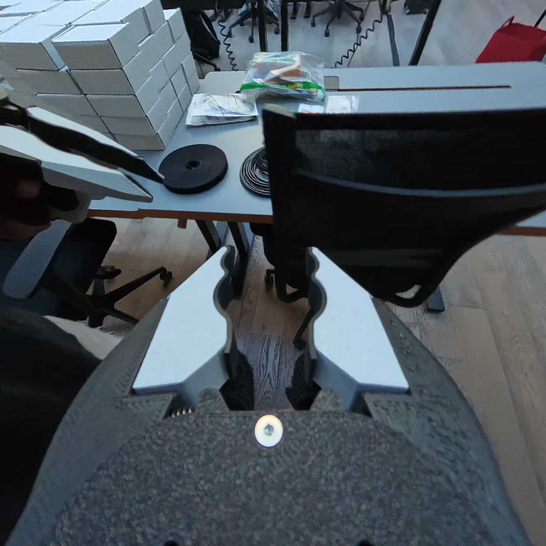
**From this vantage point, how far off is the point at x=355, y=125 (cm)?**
Around 25.4 centimeters

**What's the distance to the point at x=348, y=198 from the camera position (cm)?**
Around 31.0 centimeters

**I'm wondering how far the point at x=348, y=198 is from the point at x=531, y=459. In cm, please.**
Around 133.6 centimeters

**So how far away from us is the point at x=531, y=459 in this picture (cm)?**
Around 88.0 centimeters

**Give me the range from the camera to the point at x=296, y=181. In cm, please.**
Around 31.2 centimeters

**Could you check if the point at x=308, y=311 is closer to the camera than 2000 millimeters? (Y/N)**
Y

